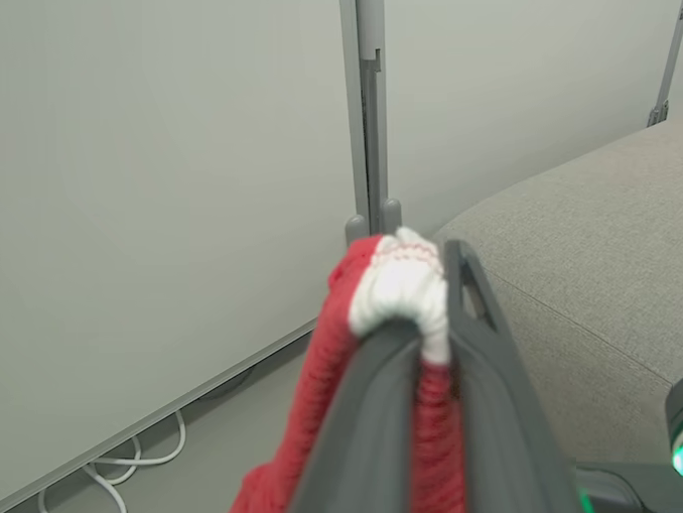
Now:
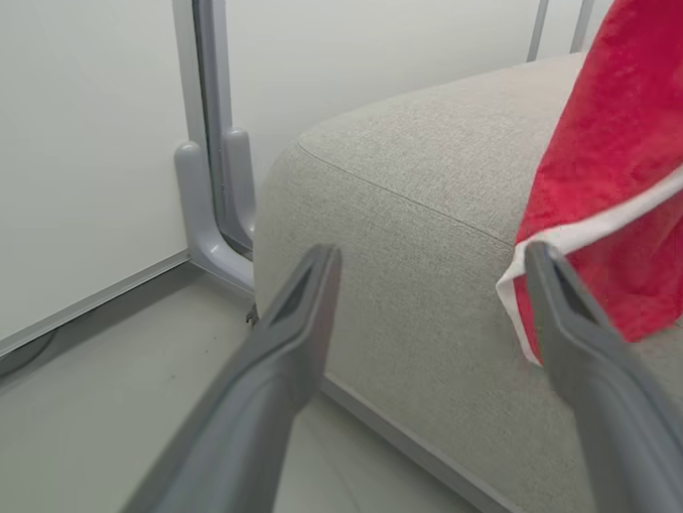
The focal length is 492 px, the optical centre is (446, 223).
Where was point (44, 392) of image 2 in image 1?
[250, 410]
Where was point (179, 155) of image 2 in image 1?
[349, 226]
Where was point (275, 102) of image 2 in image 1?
[422, 174]
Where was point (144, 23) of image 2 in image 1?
[328, 132]
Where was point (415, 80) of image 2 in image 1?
[543, 136]
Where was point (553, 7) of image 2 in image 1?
out of view
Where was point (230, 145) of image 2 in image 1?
[386, 213]
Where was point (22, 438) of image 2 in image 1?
[237, 446]
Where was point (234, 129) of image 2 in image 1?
[389, 200]
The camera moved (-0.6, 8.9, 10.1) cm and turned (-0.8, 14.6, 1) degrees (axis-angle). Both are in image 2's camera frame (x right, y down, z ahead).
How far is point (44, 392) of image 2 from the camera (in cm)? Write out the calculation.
Match in image 1: (250, 410)
Lens distortion: too large to triangulate
Depth ≈ 56.9 cm
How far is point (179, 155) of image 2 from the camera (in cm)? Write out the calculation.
Match in image 1: (349, 226)
Lens distortion: small
Corrected for the turn = (349, 226) rotated by (0.8, -14.6, -1) degrees = (209, 222)
Parallax in y = 222 - 155 = 67 px
Pixels from centre = 222 - 223 = -1 px
Depth = (focal length × move down - pixels from centre × move ahead) / parallax = (492 × 8.9 - (-1) × 10.1) / 67 = (4378.8 - (-10.1)) / 67 = 4388.9 / 67 = 65.5 cm
